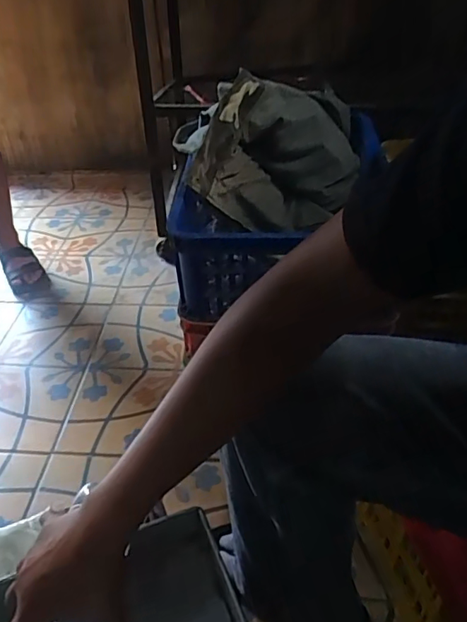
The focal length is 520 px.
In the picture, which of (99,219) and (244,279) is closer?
(244,279)

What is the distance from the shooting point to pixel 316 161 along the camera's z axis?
3.367 feet

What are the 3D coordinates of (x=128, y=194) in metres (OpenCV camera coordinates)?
(-0.406, -0.453, 2.004)

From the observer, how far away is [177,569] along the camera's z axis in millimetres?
608

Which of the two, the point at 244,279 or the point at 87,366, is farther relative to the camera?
the point at 87,366

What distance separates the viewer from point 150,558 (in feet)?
1.996

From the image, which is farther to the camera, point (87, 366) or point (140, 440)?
point (87, 366)

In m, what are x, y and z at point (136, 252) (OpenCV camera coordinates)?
(-0.310, -0.188, 1.658)

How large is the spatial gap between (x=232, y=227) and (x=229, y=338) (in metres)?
0.769

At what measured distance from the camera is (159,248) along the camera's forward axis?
1.605 metres

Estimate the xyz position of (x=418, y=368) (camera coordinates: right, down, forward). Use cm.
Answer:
(18.1, 5.7, 51.3)

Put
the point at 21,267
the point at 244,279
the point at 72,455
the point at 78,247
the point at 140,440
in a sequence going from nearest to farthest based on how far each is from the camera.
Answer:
1. the point at 140,440
2. the point at 244,279
3. the point at 72,455
4. the point at 21,267
5. the point at 78,247

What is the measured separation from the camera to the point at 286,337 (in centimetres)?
46.4

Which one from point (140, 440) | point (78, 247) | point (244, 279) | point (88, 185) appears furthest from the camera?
point (88, 185)

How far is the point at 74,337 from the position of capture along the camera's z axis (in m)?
1.357

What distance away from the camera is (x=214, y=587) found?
1.966 feet

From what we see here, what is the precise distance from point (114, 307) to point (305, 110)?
0.767 m

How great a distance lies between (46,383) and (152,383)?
260mm

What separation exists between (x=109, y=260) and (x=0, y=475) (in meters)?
0.768

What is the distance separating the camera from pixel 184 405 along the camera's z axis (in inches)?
17.06

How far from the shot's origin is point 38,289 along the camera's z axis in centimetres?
155.1

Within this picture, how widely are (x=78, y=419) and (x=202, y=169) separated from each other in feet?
2.026

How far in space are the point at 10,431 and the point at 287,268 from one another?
36.98 inches
